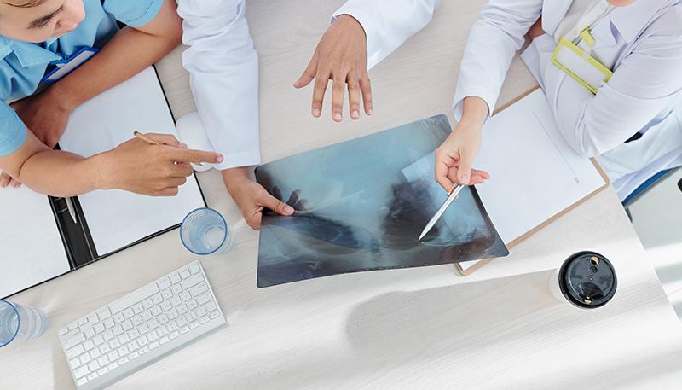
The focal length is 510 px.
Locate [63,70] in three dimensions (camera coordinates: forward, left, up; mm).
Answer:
(1000, 539, 242)

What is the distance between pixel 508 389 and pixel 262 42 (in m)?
0.76

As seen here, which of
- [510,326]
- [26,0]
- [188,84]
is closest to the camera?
[26,0]

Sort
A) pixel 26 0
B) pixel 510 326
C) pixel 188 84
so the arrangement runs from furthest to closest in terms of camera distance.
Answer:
1. pixel 188 84
2. pixel 510 326
3. pixel 26 0

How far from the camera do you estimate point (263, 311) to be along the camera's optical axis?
872 mm

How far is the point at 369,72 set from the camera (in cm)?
96

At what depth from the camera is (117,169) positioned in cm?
86

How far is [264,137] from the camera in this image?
956 mm

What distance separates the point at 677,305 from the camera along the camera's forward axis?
4.77 ft

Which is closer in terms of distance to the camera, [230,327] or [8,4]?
[8,4]

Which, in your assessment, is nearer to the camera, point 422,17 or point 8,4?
point 8,4

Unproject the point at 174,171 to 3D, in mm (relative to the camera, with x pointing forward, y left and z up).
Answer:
(838, 271, 37)

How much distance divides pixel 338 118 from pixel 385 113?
134 millimetres

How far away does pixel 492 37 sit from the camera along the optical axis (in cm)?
91

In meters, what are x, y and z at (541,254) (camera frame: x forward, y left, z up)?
(0.86, -0.33, -0.10)

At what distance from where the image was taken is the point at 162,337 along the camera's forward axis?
87 cm

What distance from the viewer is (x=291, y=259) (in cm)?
84

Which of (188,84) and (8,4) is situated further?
(188,84)

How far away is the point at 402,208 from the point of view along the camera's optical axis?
86cm

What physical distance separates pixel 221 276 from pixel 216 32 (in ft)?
1.45

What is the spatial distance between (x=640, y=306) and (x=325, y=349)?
514 millimetres

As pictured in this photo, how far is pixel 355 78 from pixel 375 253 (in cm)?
31

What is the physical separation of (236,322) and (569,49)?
2.42 feet
